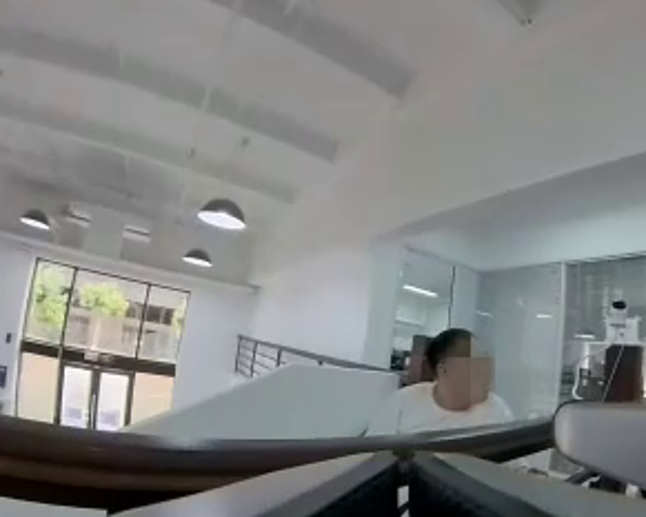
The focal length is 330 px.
Measured from the camera, the farther of point (305, 160) and point (94, 318) is point (94, 318).
Checking point (196, 25) against point (203, 362), the farther from the camera turns out to be point (203, 362).
Looking at point (167, 174) and point (247, 240), the one further back is point (247, 240).
The distance between the camera and point (491, 285) comes out to 4.01 meters.
Measured in 3D, the distance from point (167, 174) to point (196, 25) is 2.99 meters.
